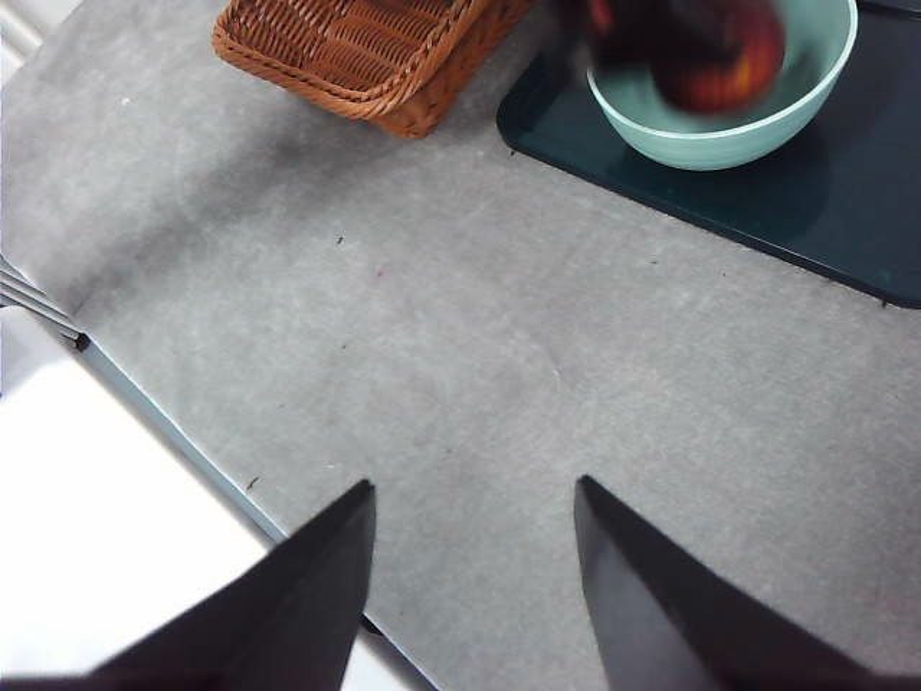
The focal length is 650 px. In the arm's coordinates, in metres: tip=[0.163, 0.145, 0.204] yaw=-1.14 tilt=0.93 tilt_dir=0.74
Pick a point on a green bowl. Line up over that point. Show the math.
Green bowl: at (677, 137)
Going straight down, the gripper lands at: (633, 609)
Offset right in the image ≈ 0.050 m
Offset up in the image ≈ 0.193 m
Image right, in the arm's axes = (cos(yaw), sin(yaw)) = (cos(-1.14), sin(-1.14)) = (0.418, -0.909)
Image up, in the arm's axes = (-sin(yaw), cos(yaw)) = (0.909, 0.418)
Move = offset right × image right + offset up × image up = 0.050 × (0.418, -0.909) + 0.193 × (0.909, 0.418) = (0.196, 0.035) m
New position = tip + move = (0.163, 0.145) + (0.196, 0.035) = (0.359, 0.180) m
Length of the move = √(0.196² + 0.035²) = 0.199 m
Already lined up (within 0.02 m)? 0.199 ≥ 0.02, so no
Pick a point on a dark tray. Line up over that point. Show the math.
Dark tray: at (829, 202)
Going straight down, the gripper lands at: (633, 609)
Offset right in the image ≈ 0.113 m
Offset up in the image ≈ 0.179 m
Image right, in the arm's axes = (cos(yaw), sin(yaw)) = (cos(-1.14), sin(-1.14)) = (0.418, -0.909)
Image up, in the arm's axes = (-sin(yaw), cos(yaw)) = (0.909, 0.418)
Move = offset right × image right + offset up × image up = 0.113 × (0.418, -0.909) + 0.179 × (0.909, 0.418) = (0.210, -0.028) m
New position = tip + move = (0.163, 0.145) + (0.210, -0.028) = (0.373, 0.117) m
Length of the move = √(0.210² + (-0.028)²) = 0.212 m
Already lined up (within 0.02 m)? 0.212 ≥ 0.02, so no
